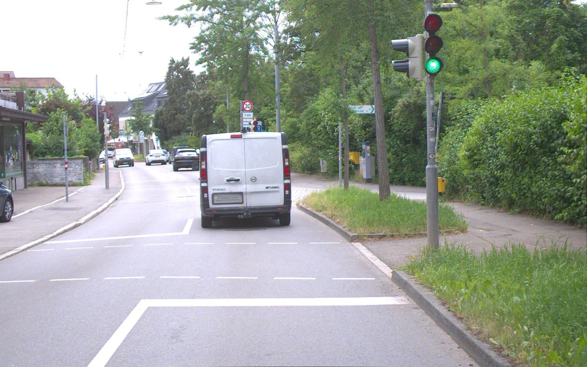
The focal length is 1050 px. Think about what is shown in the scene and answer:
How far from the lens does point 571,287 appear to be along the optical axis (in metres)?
8.02

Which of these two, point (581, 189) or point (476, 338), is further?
point (581, 189)

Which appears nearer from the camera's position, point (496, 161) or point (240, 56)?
point (496, 161)

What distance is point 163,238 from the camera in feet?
64.1

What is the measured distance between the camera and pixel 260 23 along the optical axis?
2307 inches

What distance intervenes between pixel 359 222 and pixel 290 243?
64.4 inches

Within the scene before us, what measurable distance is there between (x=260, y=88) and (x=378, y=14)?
3822 centimetres

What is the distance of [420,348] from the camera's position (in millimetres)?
8298

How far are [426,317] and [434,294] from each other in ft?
1.65

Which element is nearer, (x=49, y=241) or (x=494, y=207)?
(x=49, y=241)

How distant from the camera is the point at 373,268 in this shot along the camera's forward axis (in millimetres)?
13716

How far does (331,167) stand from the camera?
171ft

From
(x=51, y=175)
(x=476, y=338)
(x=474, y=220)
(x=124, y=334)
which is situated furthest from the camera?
(x=51, y=175)

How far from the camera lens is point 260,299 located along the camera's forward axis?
1093 cm

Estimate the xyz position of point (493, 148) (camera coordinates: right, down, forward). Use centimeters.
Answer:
(479, -75, 2488)

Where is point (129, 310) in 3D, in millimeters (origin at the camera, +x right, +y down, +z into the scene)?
(-1588, 1276, 10268)

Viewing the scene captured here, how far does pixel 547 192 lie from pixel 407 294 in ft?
33.1

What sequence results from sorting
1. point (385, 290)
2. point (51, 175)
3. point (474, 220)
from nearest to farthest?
point (385, 290) → point (474, 220) → point (51, 175)

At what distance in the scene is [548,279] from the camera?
9.34 meters

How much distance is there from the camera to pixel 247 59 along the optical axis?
181 ft

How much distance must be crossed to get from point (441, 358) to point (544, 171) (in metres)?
13.7

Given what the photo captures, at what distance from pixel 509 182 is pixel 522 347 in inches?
671

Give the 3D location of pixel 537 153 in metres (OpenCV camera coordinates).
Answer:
(5.07, -0.53, 21.62)
